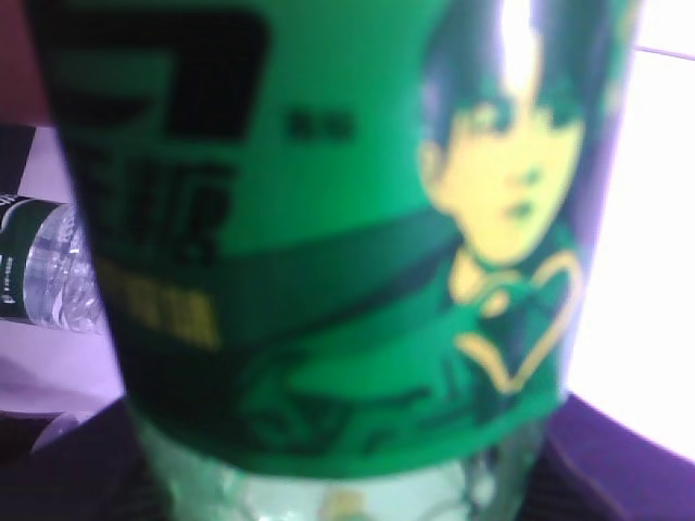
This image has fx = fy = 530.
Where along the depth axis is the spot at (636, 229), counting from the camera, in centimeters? About 34.8 cm.
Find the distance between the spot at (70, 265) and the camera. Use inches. Close to 10.3 in.
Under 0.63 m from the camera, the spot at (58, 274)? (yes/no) yes
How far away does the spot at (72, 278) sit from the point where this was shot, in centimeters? That's 26.1 cm.
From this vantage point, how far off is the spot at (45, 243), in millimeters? Roughly 261 mm.
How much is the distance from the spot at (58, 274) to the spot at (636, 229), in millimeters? Looks like 339 mm.
